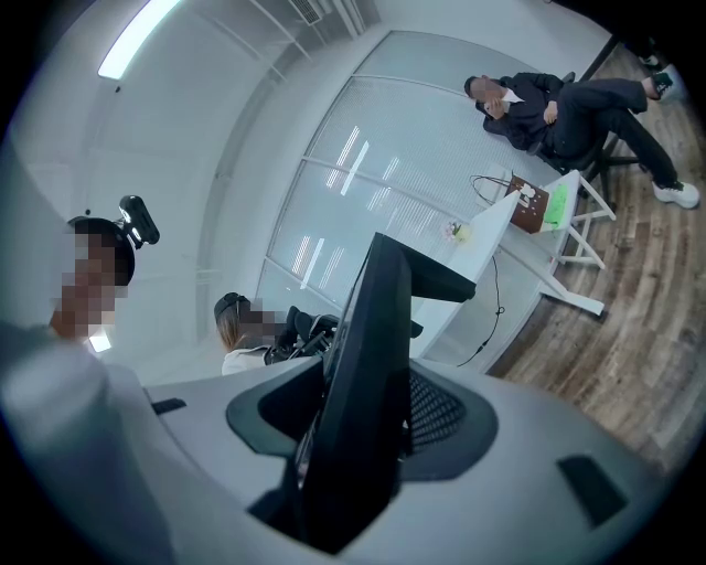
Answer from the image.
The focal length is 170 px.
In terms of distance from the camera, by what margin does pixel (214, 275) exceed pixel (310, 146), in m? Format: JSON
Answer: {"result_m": 0.76}
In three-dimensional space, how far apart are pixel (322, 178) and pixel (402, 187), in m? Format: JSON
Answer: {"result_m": 0.71}
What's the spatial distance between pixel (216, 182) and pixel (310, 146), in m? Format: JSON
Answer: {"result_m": 1.33}
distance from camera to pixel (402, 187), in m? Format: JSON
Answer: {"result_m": 1.13}
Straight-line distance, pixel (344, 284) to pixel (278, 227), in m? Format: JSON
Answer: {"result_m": 0.91}
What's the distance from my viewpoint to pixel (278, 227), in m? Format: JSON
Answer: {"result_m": 1.58}
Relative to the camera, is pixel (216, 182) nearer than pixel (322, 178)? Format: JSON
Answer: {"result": false}
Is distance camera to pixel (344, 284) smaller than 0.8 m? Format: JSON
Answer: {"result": false}
